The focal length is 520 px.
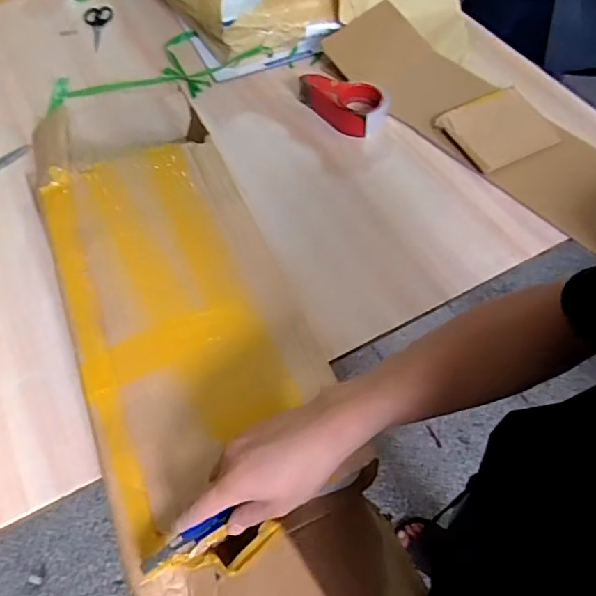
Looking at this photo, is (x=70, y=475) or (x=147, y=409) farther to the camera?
(x=70, y=475)

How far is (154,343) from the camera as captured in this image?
1.985 feet

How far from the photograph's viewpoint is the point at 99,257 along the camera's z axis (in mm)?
689

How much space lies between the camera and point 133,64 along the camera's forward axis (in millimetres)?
1119

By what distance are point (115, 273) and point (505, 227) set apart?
1.959 feet

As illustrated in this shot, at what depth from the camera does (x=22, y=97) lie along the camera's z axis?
106.5 cm

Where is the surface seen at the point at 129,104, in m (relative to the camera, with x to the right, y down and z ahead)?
(-0.338, -0.388, 1.053)

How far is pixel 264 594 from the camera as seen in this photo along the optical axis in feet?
1.436

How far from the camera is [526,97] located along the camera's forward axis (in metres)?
0.966

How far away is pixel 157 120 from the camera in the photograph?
103.1cm

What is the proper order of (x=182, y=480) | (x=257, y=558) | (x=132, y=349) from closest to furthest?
(x=257, y=558) < (x=182, y=480) < (x=132, y=349)

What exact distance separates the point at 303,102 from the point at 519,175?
0.429m

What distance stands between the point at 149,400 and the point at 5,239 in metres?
0.467

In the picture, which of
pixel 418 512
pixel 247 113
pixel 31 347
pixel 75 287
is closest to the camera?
pixel 75 287

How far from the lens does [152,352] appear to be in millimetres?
598

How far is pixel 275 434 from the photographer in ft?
1.375

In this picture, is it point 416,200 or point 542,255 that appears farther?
point 416,200

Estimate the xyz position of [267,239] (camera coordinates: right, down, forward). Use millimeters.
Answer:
(-46, -89, 795)

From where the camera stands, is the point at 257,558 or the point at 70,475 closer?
the point at 257,558

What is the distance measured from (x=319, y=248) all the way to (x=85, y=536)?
3.430 ft

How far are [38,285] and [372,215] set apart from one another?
1.764ft

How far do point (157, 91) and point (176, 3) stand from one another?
0.273 m

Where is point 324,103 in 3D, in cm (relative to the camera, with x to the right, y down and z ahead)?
(5.0, -36.3, 97.8)
